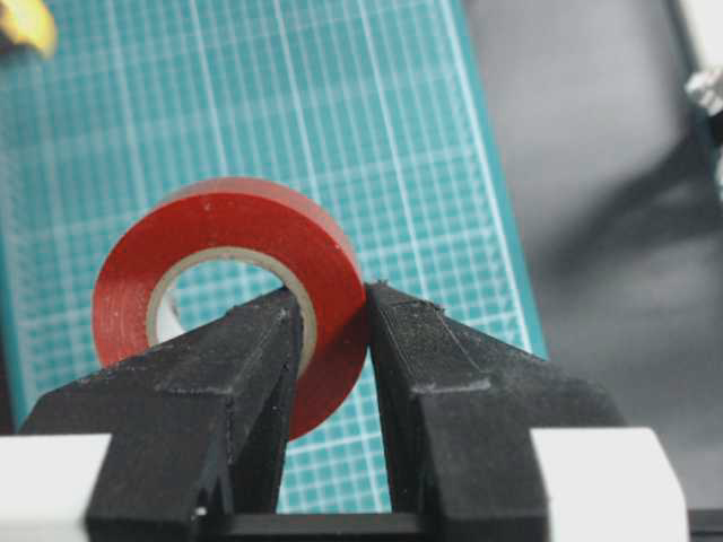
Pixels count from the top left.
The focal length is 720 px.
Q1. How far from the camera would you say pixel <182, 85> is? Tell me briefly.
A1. The camera is separated from pixel <182, 85> by 17.0 inches.

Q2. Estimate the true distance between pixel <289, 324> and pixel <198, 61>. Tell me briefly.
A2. Between pixel <289, 324> and pixel <198, 61>, the distance is 13.1 inches.

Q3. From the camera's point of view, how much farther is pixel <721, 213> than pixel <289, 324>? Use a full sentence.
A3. The offset in depth of pixel <721, 213> relative to pixel <289, 324> is 11.1 inches.

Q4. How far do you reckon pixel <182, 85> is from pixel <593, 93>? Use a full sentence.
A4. A straight line from pixel <182, 85> to pixel <593, 93> would be 9.7 inches long.

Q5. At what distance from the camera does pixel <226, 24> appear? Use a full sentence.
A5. The estimated depth of pixel <226, 24> from the camera is 17.2 inches.

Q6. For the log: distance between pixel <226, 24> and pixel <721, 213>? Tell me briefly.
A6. Straight-line distance, pixel <226, 24> to pixel <721, 213>: 12.5 inches.

